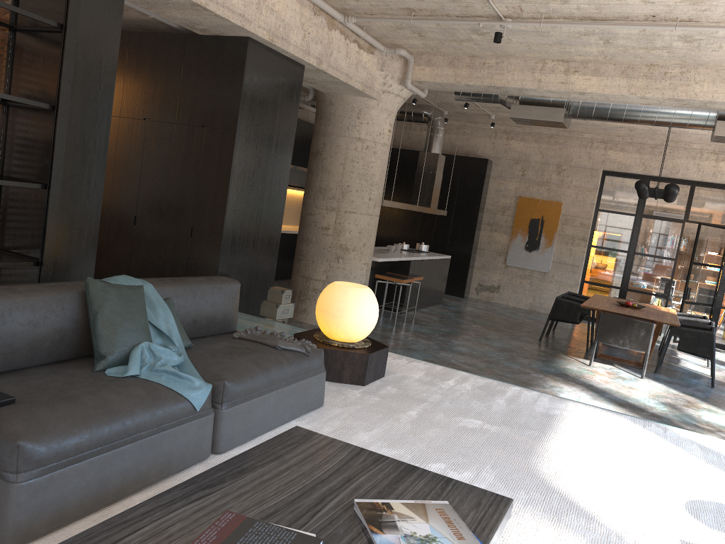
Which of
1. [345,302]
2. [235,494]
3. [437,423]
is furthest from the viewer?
[345,302]

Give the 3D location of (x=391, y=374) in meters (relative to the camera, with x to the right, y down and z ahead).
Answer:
(0.22, 0.78, 4.76)

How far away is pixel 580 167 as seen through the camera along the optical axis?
12899mm

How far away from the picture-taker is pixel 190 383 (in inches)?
108

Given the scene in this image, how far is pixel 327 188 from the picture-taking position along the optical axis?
8.20 m

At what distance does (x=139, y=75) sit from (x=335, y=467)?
526 centimetres

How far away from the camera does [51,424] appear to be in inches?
83.1

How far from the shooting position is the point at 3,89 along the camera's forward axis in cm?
432

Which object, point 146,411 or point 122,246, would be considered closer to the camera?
point 146,411

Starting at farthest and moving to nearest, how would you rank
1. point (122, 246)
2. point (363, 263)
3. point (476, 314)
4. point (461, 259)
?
point (461, 259) → point (476, 314) → point (363, 263) → point (122, 246)

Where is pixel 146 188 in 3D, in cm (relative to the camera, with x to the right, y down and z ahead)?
(-216, -83, 626)

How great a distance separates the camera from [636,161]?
12.5 m

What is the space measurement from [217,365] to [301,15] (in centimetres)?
428

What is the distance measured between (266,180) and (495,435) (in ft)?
12.0

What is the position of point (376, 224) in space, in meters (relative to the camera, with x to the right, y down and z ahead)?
(0.19, -0.64, 8.58)

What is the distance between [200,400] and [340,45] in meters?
5.21

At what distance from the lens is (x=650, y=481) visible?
3.43 m

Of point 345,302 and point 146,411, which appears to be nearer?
point 146,411

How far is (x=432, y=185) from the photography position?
11.4 m

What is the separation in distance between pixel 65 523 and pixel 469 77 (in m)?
6.77

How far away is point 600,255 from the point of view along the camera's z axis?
42.7 ft

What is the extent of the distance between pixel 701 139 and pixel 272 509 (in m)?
11.9

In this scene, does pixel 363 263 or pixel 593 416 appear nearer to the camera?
pixel 593 416
